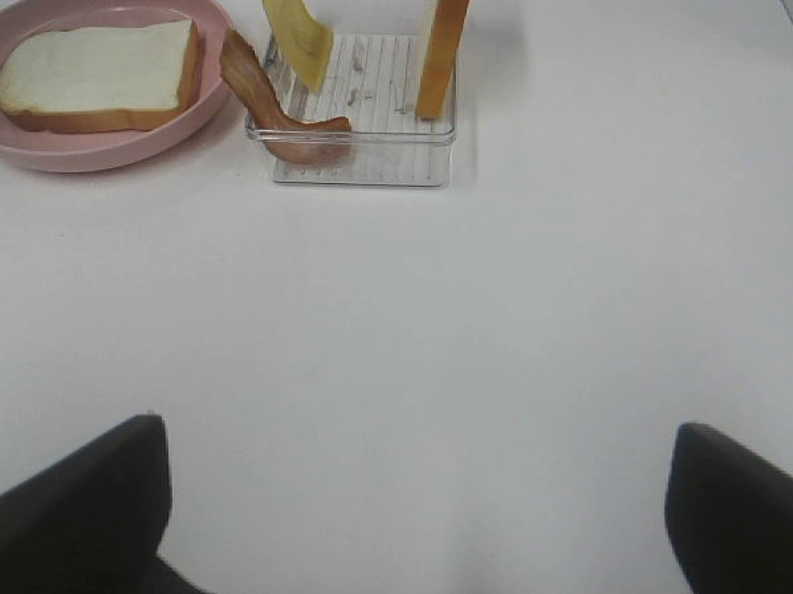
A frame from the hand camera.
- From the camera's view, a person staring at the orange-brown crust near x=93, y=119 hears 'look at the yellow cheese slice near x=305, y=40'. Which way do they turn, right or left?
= right
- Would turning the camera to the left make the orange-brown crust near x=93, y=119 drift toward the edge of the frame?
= no
